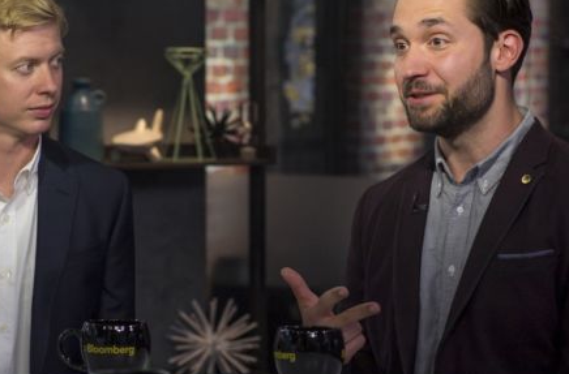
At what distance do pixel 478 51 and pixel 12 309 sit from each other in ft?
2.72

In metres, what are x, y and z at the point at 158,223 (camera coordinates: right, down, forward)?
(-0.35, 0.10, 4.49)

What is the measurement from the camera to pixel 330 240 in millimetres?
5370

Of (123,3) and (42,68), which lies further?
(123,3)

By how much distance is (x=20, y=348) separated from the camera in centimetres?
259

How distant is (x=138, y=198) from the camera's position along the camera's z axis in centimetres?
446

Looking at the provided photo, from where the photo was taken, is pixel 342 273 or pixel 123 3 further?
pixel 342 273

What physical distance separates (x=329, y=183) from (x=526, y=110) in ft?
9.93

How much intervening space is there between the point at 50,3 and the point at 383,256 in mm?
681

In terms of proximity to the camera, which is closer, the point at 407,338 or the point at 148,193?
the point at 407,338

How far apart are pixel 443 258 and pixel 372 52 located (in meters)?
4.04

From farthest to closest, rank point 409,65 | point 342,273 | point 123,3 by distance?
point 342,273 > point 123,3 > point 409,65

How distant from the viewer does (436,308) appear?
8.05ft

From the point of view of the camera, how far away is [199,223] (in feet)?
15.0

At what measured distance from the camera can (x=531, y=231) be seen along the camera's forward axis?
2368 millimetres

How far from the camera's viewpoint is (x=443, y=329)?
2.43 meters

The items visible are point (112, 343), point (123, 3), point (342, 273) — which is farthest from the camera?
point (342, 273)

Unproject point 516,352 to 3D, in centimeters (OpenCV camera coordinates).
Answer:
(33, 24, 235)

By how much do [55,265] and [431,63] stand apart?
69cm

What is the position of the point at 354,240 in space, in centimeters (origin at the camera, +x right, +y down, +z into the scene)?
(11, 9, 263)

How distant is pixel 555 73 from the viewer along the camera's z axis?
6.84 m

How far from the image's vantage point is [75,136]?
412 centimetres

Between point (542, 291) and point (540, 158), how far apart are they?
0.69 ft
